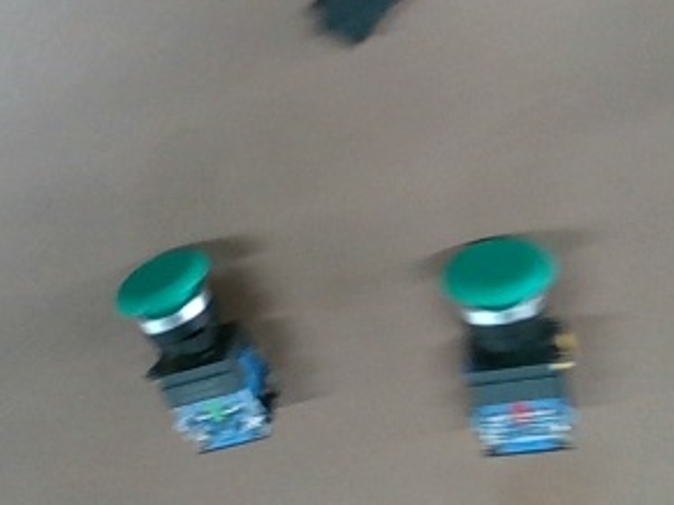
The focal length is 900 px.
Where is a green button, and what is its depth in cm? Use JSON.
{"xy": [167, 281], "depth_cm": 34.2}
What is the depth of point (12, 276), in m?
0.382
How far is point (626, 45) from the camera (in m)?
0.299
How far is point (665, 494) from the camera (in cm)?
36.6
